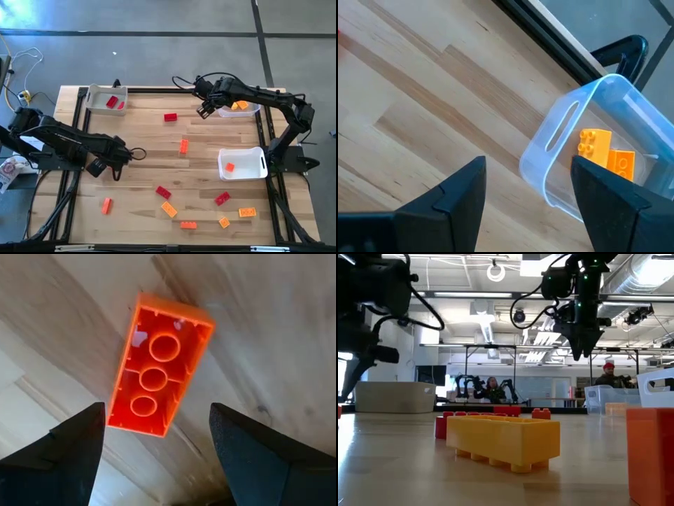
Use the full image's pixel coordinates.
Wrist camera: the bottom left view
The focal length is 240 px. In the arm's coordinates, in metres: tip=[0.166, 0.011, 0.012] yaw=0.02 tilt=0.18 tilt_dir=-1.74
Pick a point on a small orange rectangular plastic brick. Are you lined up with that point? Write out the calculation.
Small orange rectangular plastic brick: pixel (158, 366)
Going straight down, the gripper lands at: (160, 395)
Gap right in the image ≈ -0.003 m
Gap up in the image ≈ 0.019 m
Image right, in the arm's axes = (cos(yaw), sin(yaw)) = (cos(0.02), sin(0.02)) = (1.000, 0.020)
Image up, in the arm's axes = (-sin(yaw), cos(yaw)) = (-0.020, 1.000)
Move = gap right × image right + gap up × image up = -0.003 × (1.000, 0.020) + 0.019 × (-0.020, 1.000) = (-0.003, 0.019) m
Target = tip + move = (0.166, 0.011) + (-0.003, 0.019) = (0.163, 0.030) m
Distance to move = √((-0.003)² + 0.019²) = 0.019 m
Lined up (within 0.02 m)? 0.019 < 0.02, so yes
